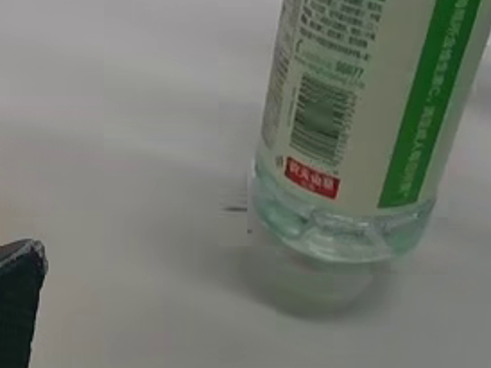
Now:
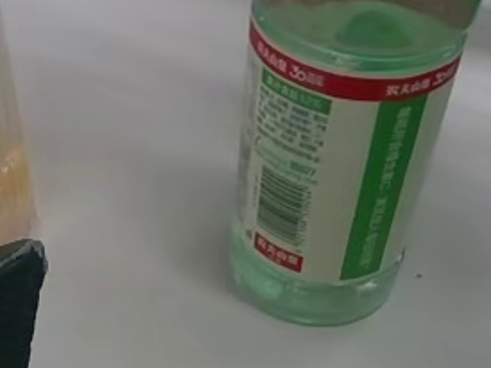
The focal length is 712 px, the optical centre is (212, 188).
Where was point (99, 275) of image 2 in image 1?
[84, 355]
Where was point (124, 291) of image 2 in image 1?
out of view
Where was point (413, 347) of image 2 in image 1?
out of view
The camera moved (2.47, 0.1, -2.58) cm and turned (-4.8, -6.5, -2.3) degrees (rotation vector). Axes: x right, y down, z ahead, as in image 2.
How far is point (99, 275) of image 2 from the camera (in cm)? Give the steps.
Same point in image 1: (84, 355)
Lens distortion: small
With the camera's turn undone = (84, 355) rotated by (4.8, 6.5, 2.3) degrees = (162, 288)
Disparity in x = 162 - 99 = 63 px
Pixels from centre = 162 - 212 = -50 px
Depth = (focal length * move right - pixels from centre * move ahead) / disparity = (712 * 2.47 - (-50) * (-2.58)) / 63 = (1758.64 - 129) / 63 = 1629.64 / 63 = 25.9 cm
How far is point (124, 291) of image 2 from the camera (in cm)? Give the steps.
Same point in image 1: out of view, so can't triangulate
Depth by eye: about 25.2 cm
